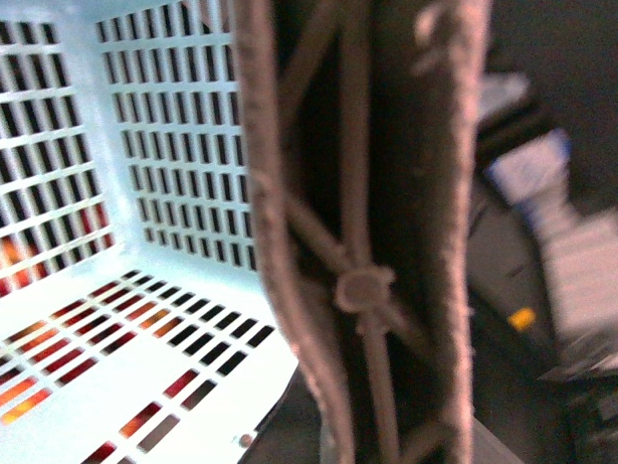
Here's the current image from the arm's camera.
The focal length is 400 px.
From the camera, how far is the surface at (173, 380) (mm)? 237 millimeters, roughly.
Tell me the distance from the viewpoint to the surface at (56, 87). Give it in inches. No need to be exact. Depth: 11 inches.
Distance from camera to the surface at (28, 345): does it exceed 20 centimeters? Yes.
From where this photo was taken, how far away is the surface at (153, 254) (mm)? That's 326 millimeters.
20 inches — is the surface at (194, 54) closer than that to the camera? Yes.
